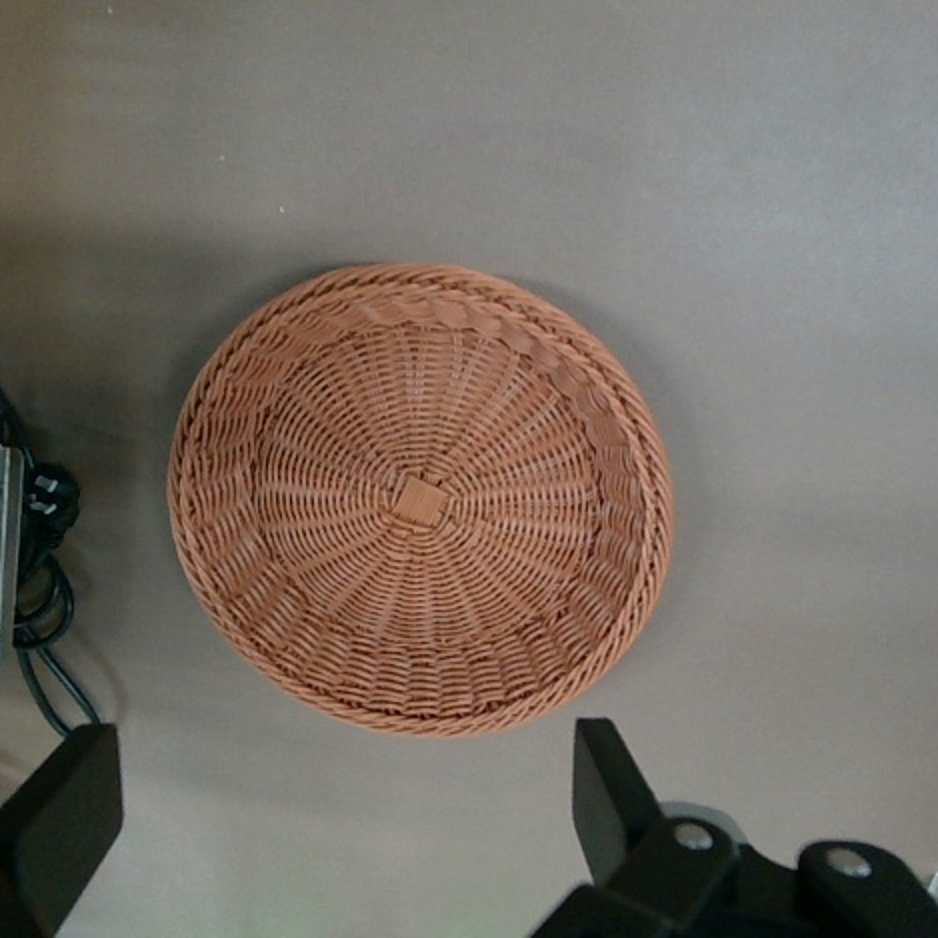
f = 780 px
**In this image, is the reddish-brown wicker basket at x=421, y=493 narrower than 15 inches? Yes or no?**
Yes.

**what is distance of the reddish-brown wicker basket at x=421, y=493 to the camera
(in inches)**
Approximately 19.0 inches.

